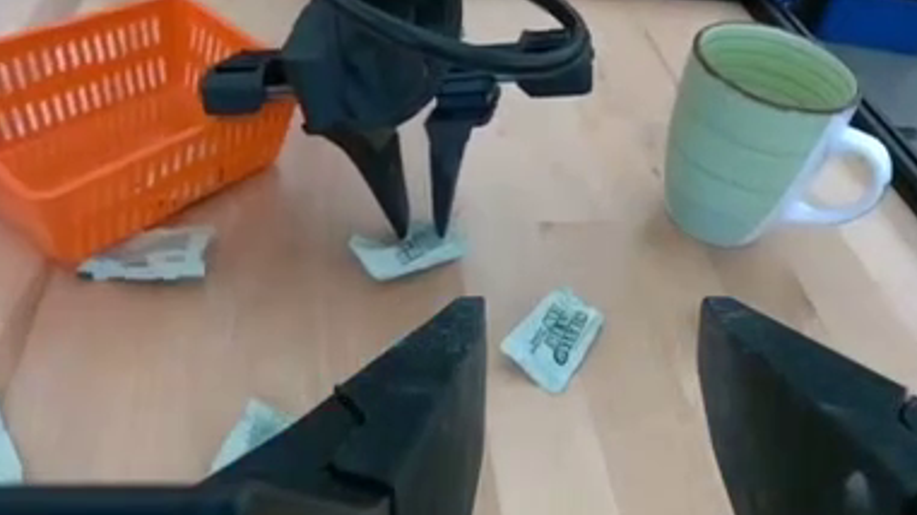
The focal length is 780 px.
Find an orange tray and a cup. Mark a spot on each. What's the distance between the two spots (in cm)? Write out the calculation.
Orange tray: pixel (80, 138), depth ≈ 40.8 cm
Cup: pixel (781, 78), depth ≈ 42.6 cm
Difference across the image ≈ 37.5 cm
Depth difference = 42.6 - 40.8 = 1.8 cm
Straight-line distance = √(difference across the image² + depth difference²) = √(37.5² + 1.8²) = 37.5 cm
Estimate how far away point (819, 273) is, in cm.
43.8
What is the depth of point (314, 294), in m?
0.366
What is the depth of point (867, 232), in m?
0.475
